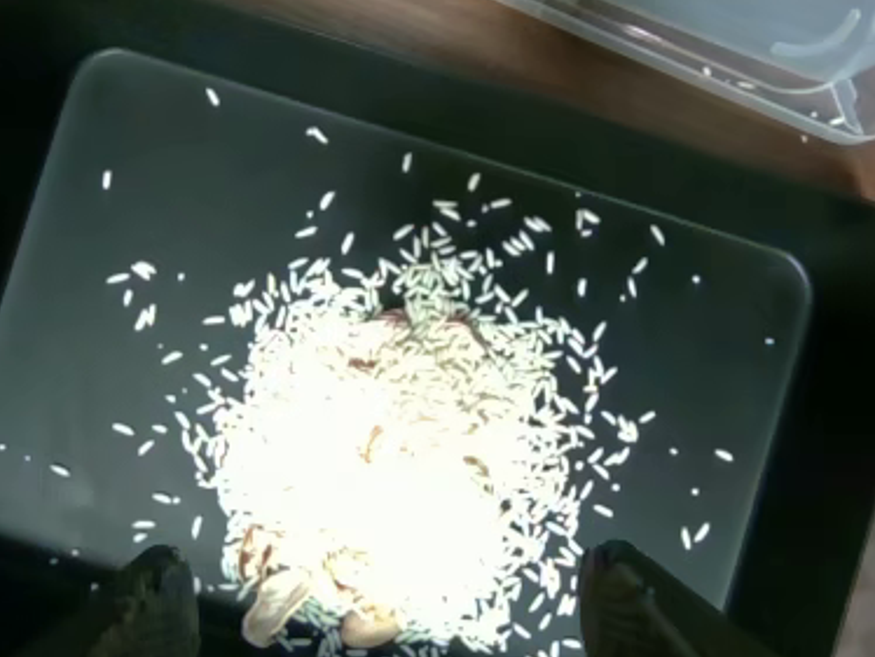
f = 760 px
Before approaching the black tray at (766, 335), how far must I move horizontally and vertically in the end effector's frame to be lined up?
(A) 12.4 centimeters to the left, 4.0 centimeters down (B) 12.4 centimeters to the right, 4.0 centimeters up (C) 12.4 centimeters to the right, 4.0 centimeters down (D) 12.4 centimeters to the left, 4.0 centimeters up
(C)
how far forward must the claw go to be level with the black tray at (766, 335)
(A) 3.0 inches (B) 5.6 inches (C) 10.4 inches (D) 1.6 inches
(B)
